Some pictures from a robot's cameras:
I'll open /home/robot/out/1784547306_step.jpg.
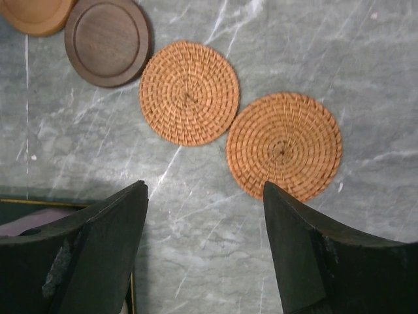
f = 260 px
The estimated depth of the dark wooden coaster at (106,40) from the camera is 0.247 meters.
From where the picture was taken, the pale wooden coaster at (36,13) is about 0.252 meters away.
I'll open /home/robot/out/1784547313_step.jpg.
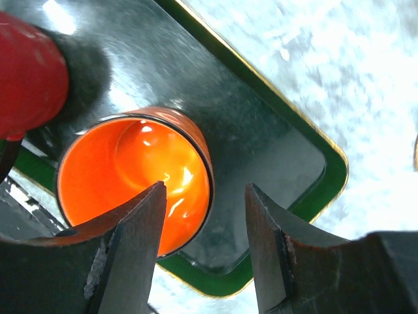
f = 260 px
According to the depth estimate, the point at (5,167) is 0.188 meters from the camera.
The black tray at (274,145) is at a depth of 0.229 meters.
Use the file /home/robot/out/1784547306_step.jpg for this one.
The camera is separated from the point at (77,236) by 0.074 meters.
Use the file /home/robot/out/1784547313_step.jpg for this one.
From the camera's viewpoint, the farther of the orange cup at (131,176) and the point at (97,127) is the orange cup at (131,176).
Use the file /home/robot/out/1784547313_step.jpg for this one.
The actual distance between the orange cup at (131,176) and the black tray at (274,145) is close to 0.125 meters.
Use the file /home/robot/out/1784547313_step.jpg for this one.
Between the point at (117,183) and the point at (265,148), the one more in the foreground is the point at (117,183).
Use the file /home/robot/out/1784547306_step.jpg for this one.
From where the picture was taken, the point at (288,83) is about 0.236 meters away.
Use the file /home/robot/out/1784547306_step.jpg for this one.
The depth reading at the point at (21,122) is 0.282 meters.
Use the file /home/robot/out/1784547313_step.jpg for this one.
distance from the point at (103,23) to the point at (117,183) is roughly 0.125 meters
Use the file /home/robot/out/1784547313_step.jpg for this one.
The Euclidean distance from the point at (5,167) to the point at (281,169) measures 0.221 meters.
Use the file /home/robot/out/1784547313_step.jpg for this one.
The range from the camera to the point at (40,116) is 0.178 meters.
